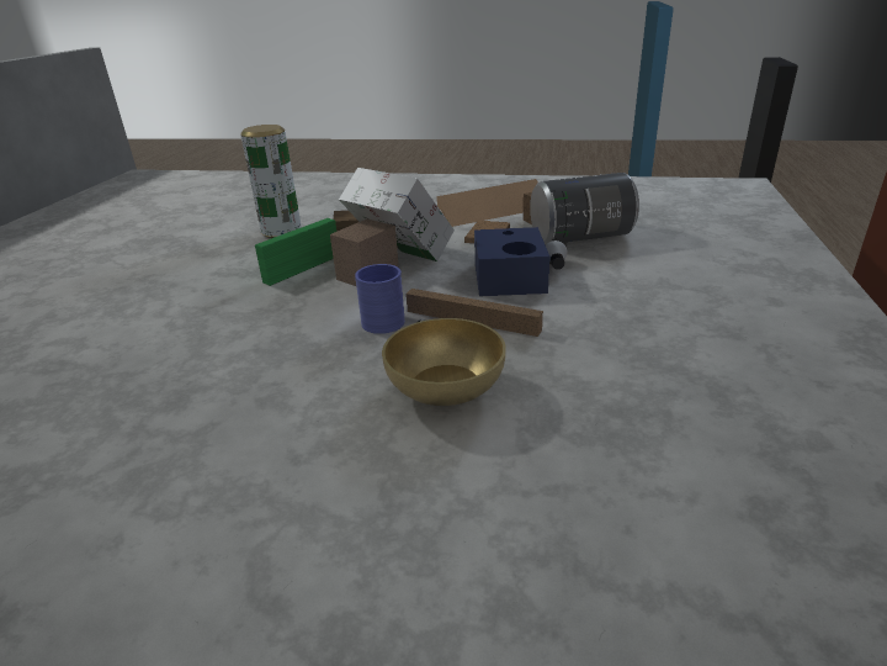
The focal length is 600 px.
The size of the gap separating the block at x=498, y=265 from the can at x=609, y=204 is 2.7cm.
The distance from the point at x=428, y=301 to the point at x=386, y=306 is 4.8cm.
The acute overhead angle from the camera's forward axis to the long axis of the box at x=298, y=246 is 42 degrees.
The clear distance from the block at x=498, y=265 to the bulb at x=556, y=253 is 0.5cm.
